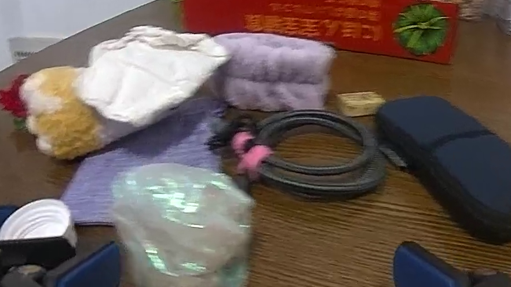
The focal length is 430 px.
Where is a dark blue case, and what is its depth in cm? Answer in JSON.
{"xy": [467, 166], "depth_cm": 22.7}
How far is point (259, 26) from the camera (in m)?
0.49
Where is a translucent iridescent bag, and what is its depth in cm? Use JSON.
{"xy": [186, 235], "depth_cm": 16.2}
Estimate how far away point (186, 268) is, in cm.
16.2
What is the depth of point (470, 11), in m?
0.60
